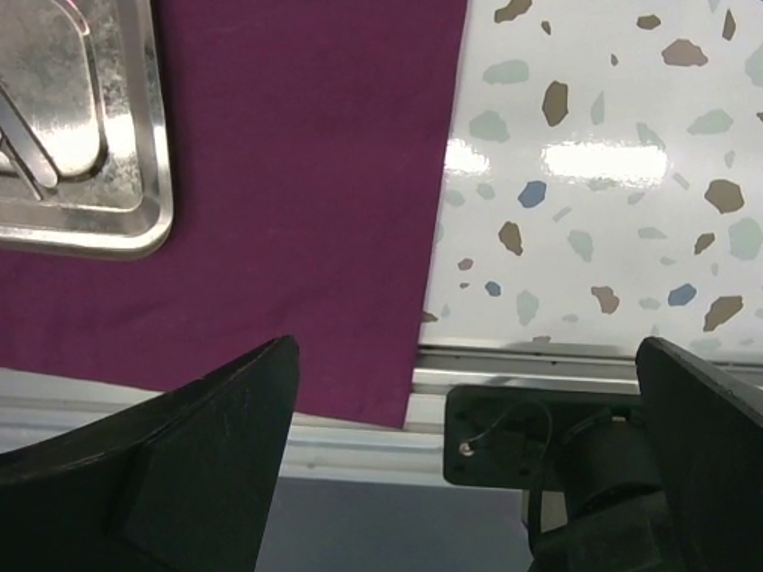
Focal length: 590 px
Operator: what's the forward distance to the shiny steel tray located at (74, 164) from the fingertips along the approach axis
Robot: approx. 15.2 centimeters
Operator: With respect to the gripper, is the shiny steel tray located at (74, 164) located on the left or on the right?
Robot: left
